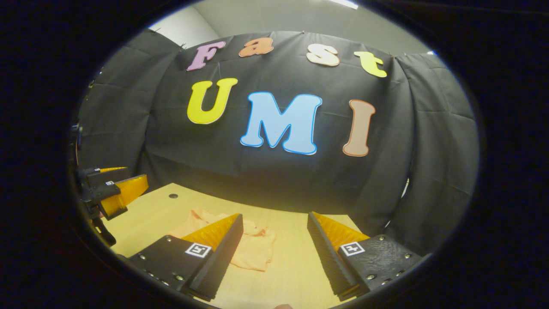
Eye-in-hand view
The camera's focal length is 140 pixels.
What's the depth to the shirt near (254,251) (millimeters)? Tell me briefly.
341 mm from the camera.

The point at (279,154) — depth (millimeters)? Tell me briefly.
The point at (279,154) sits about 610 mm away.

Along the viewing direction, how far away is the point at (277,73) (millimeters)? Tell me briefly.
582 mm, roughly.

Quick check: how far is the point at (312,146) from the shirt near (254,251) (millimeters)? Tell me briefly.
Around 522 mm, point to point.

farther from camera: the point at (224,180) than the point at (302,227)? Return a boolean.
True

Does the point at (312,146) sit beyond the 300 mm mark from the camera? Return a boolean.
True

